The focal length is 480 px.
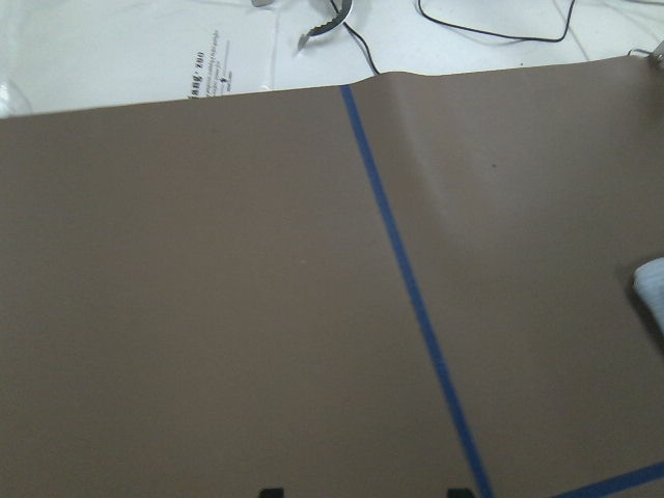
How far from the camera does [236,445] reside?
0.34 meters

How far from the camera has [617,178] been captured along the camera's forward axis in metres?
0.47

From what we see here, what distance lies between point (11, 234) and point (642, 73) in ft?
2.15

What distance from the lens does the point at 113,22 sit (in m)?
0.61

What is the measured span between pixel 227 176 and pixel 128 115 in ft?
0.37

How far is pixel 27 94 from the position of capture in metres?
0.55

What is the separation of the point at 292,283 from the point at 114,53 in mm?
412

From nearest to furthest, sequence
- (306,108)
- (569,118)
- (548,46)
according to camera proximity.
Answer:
1. (306,108)
2. (569,118)
3. (548,46)

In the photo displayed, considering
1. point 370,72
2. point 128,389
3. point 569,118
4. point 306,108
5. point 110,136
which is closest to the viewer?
point 128,389

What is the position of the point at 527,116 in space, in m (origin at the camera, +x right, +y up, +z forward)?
(0.200, 0.139, 0.495)

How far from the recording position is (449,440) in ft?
1.17

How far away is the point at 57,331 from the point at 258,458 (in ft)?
0.58

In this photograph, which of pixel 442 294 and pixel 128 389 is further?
pixel 442 294

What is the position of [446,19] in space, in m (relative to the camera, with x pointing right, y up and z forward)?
(0.164, 0.336, 0.695)

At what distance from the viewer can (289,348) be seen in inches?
14.61

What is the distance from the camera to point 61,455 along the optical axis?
1.065 feet

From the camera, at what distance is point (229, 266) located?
393 mm

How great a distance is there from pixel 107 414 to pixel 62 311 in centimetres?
8.6

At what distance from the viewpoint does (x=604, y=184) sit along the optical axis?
47.0cm

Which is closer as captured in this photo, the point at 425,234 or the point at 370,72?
the point at 425,234

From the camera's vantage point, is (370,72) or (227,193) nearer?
(227,193)

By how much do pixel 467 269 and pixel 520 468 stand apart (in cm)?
15.8

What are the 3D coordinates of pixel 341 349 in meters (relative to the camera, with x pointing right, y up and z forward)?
(0.007, -0.076, 0.375)
